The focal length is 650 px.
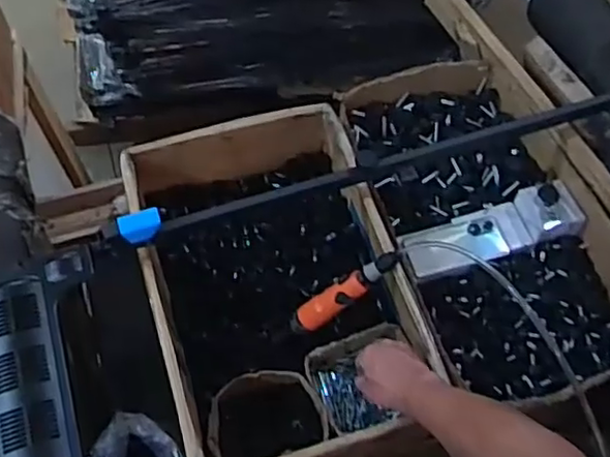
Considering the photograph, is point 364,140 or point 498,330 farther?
point 364,140

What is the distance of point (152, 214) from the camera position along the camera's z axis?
34.43 inches

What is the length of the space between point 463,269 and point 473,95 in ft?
1.18

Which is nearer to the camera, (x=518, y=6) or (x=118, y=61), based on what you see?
(x=518, y=6)

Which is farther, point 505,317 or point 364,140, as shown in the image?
point 364,140

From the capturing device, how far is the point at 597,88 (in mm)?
1124

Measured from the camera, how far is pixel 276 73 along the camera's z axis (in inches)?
80.45

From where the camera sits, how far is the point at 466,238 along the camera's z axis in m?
1.05

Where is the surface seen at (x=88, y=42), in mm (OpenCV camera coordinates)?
(-636, -544, 1940)

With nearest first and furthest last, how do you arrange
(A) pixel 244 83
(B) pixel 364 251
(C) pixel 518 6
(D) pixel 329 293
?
(D) pixel 329 293 < (B) pixel 364 251 < (C) pixel 518 6 < (A) pixel 244 83

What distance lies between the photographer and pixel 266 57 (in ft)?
6.54

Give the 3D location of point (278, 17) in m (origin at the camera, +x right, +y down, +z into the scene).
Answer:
(-0.076, -0.610, 1.903)

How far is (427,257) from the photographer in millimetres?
1034

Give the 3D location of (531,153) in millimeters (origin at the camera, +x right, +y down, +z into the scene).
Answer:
(389, -128, 1119)

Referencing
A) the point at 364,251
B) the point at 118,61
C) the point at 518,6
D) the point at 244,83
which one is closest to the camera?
the point at 364,251

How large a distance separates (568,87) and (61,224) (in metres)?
0.95

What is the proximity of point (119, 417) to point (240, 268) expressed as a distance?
323mm

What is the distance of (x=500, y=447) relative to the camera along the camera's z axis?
597 mm

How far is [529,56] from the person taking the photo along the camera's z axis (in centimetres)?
123.4

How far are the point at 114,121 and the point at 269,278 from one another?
1.11 metres

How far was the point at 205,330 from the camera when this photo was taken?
1.04 m

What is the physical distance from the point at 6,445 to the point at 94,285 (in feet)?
1.36

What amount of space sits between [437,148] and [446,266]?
0.22 meters
